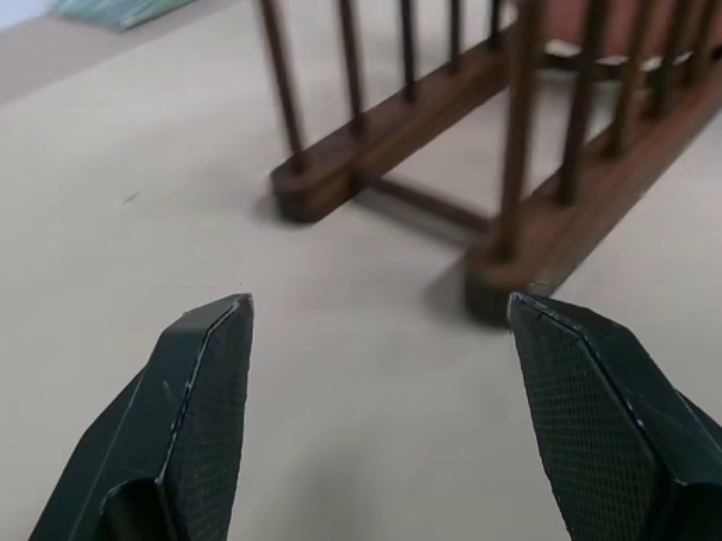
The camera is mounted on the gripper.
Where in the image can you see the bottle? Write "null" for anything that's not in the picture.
null
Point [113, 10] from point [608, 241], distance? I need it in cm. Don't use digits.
Forty-two centimetres.
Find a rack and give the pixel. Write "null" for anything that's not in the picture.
[516, 137]
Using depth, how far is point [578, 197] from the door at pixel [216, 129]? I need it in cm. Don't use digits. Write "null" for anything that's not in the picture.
null
